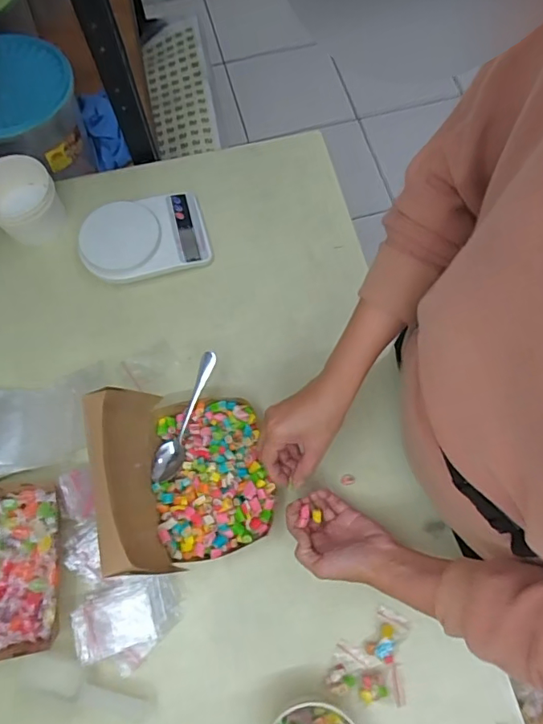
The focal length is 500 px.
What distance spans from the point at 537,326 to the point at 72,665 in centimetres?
57.7

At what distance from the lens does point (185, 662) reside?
554 millimetres

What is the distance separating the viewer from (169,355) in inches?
26.74

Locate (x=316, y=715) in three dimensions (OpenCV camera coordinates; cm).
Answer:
(4.4, 34.6, 48.7)

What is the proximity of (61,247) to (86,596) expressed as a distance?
0.465 m

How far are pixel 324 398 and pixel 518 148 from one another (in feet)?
0.899

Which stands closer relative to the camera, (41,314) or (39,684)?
(39,684)

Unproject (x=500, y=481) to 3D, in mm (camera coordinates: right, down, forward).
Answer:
(163, 85, 356)

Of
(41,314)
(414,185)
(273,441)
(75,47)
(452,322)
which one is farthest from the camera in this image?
(75,47)

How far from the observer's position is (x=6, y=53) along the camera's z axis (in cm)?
74.8

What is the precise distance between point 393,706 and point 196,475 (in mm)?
329

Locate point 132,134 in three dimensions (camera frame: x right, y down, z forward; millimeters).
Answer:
(-208, -342, 750)

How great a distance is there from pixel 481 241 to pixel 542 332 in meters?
0.070

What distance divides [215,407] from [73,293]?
10.65 inches

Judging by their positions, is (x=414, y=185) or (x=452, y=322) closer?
(x=452, y=322)

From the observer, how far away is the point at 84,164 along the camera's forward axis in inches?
33.00

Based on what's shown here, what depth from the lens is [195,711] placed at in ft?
1.754

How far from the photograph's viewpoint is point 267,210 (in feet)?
2.454

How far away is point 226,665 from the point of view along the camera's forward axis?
1.821 ft

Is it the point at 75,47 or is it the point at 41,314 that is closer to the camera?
the point at 41,314

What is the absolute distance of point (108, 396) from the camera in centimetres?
52.2

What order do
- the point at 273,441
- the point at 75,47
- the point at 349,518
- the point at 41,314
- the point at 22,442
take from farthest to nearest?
the point at 75,47 → the point at 41,314 → the point at 22,442 → the point at 349,518 → the point at 273,441

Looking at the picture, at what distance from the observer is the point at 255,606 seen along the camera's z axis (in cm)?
58.1
